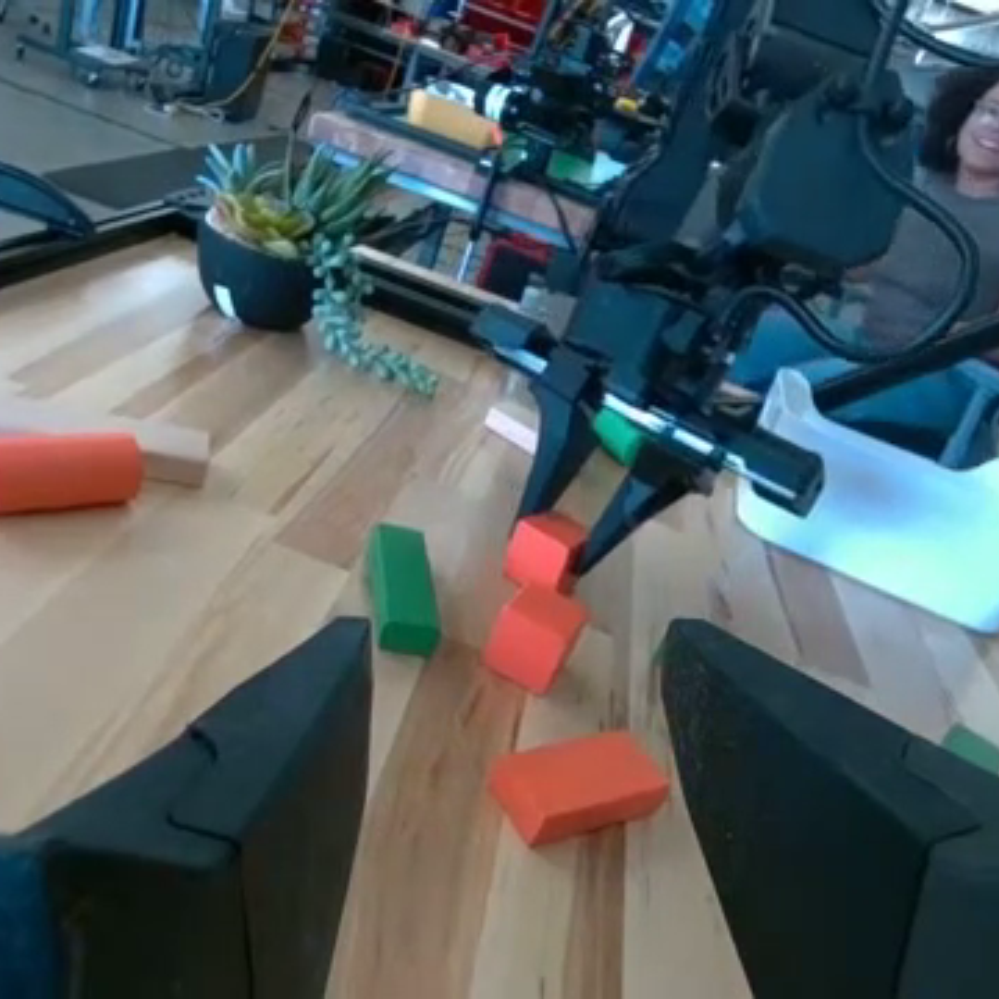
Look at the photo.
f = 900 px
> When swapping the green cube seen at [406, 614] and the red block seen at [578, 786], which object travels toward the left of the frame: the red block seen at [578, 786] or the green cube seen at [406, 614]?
The red block
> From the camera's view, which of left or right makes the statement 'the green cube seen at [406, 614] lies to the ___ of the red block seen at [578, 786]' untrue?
Right
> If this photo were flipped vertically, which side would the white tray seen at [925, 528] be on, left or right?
Right
